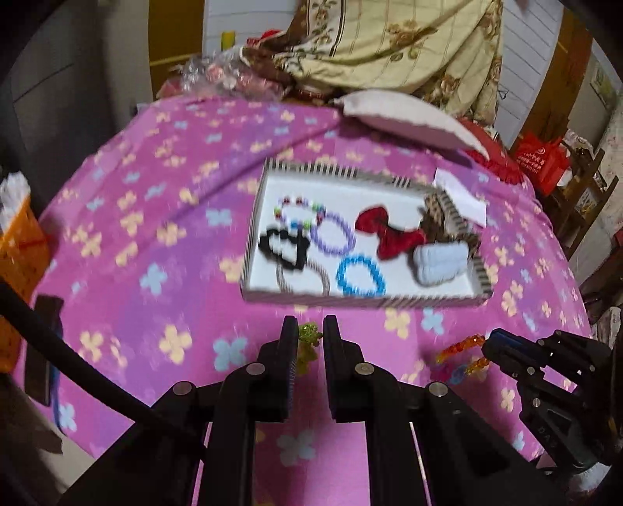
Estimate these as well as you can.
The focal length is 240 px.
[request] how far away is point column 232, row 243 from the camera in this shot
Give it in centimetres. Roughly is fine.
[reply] 30 centimetres
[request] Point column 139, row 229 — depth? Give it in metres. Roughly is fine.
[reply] 0.28 metres
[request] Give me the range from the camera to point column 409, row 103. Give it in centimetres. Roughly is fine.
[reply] 48 centimetres
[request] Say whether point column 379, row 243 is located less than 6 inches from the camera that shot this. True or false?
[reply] false
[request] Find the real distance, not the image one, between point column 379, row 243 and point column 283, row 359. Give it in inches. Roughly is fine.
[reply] 10 inches
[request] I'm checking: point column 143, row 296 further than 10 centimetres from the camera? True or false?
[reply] true
